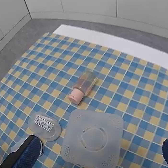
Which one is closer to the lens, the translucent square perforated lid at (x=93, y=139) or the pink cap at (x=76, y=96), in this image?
the translucent square perforated lid
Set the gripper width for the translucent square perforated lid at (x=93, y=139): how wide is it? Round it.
8 centimeters
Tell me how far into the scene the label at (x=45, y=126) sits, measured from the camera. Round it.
21 centimeters
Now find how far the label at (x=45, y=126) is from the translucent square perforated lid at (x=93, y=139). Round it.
8 centimeters
